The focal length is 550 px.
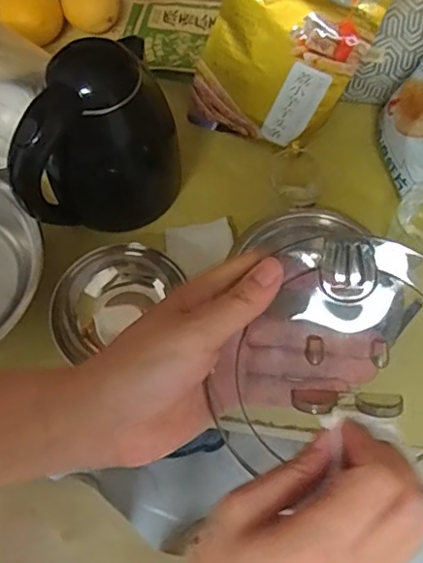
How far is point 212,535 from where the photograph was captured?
26.7cm

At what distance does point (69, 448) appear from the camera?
281 mm

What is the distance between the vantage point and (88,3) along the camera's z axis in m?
0.763

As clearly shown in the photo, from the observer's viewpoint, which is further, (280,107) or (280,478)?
(280,107)

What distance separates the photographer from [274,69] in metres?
0.618

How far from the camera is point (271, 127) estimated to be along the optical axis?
676 mm

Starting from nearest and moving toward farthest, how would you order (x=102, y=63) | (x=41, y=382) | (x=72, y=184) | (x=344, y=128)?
(x=41, y=382) → (x=102, y=63) → (x=72, y=184) → (x=344, y=128)

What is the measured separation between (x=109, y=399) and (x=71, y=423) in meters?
0.023

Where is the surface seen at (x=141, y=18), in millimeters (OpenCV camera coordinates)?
(-106, -397, 809)

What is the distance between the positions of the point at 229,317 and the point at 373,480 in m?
0.096

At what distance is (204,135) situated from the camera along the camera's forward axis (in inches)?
29.82

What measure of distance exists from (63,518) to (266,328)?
0.248 meters

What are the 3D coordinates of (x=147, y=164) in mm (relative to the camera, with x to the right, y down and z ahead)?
(-75, -139, 648)

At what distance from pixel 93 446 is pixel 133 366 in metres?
0.046

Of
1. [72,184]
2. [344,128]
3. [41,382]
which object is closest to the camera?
[41,382]

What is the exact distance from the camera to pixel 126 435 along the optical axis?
0.273 metres

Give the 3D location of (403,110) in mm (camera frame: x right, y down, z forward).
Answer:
(227, -202, 633)

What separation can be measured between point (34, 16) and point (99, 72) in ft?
0.894

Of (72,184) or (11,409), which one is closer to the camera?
(11,409)

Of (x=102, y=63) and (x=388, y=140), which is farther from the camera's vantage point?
(x=388, y=140)

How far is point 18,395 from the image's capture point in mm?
278

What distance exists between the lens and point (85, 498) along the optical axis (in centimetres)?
49.9

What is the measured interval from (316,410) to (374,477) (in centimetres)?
4.5
